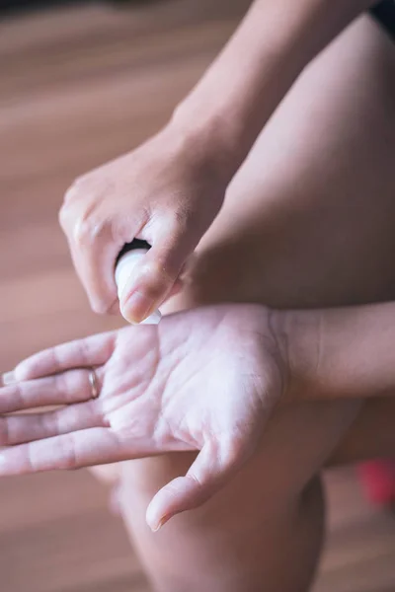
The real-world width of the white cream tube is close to 28 millimeters.
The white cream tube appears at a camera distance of 652 millimeters.
